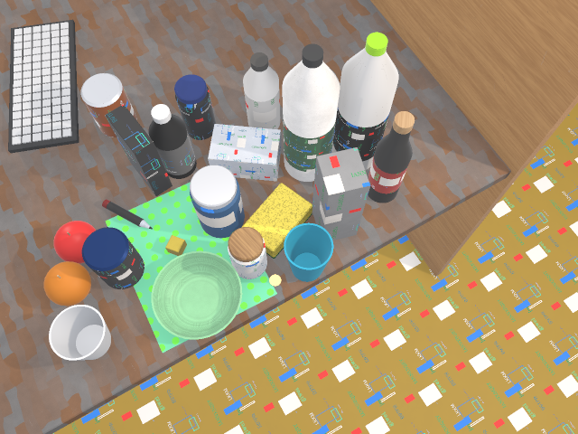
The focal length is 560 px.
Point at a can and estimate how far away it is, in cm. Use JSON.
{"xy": [105, 99], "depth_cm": 99.6}
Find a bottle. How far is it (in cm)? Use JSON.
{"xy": [391, 159], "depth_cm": 89.7}
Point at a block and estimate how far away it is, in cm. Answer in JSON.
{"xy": [176, 245], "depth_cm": 97.6}
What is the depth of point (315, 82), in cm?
81.1
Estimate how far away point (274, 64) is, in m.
1.160
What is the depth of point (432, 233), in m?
1.518
